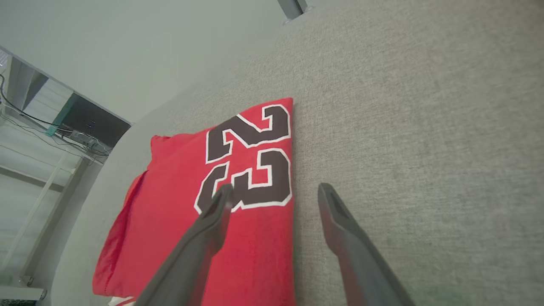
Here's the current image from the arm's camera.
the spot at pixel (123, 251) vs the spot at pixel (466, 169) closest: The spot at pixel (466, 169)
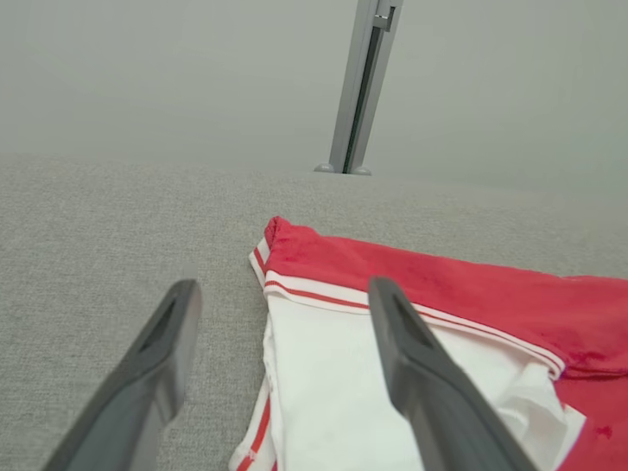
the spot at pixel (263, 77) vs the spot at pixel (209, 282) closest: The spot at pixel (209, 282)
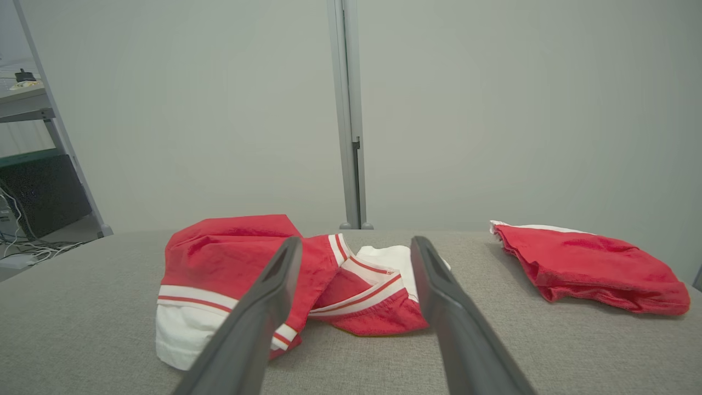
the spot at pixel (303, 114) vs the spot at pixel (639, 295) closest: The spot at pixel (639, 295)
